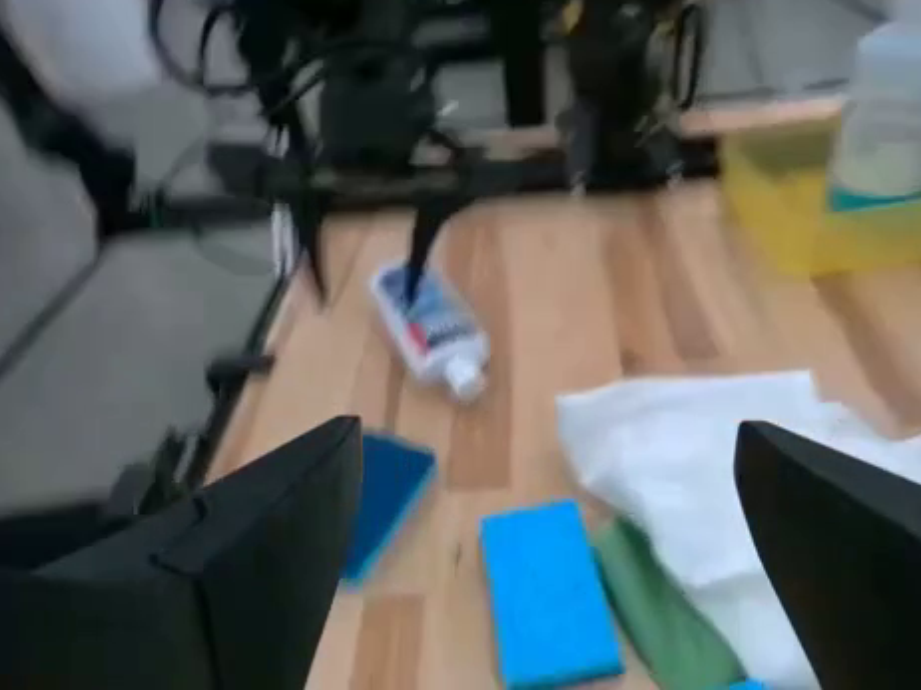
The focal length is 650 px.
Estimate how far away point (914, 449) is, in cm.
37.6
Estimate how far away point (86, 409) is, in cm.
180.5
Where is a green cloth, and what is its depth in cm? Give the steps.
Position in the image: (682, 649)
Edges: (629, 635), (683, 594)
Size in pixels = √((683 − 629)² + (635 − 594)²) = 68 px
Real size ≈ 3.9 cm
Depth = focal length × real size / size in pixels = 650 × 3.9 / 68 = 37.3 cm
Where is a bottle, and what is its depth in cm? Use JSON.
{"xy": [914, 62], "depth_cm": 52.2}
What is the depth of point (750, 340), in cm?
52.4
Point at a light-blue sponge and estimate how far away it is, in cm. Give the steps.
Position in the image: (555, 623)
Edges: (493, 607), (601, 585)
Size in pixels = √((601 − 493)² + (607 − 585)²) = 110 px
Real size ≈ 6.2 cm
Depth = focal length × real size / size in pixels = 650 × 6.2 / 110 = 36.6 cm
